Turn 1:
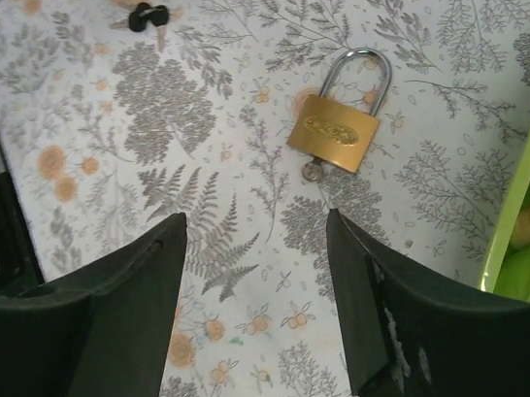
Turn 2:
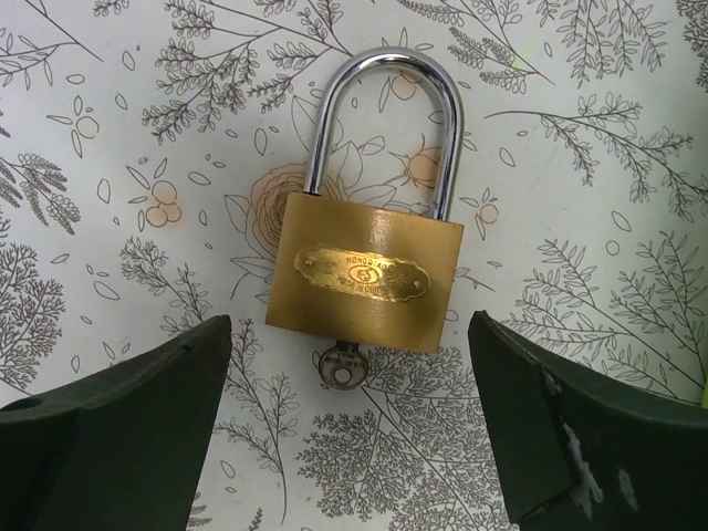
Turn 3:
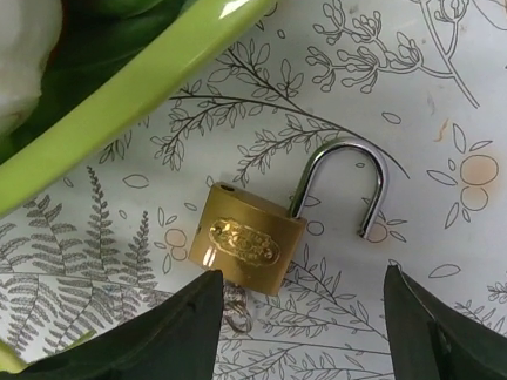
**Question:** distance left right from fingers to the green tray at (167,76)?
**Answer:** 1.0 inches left.

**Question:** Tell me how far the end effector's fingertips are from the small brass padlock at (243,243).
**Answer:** About 1.2 inches.

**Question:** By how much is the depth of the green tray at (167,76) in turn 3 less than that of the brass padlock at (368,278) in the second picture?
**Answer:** 2.7 inches.

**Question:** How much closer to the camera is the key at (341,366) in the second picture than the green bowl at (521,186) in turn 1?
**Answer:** 2.1 inches.

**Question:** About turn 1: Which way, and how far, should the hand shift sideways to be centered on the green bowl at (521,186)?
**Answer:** 6.1 inches right.

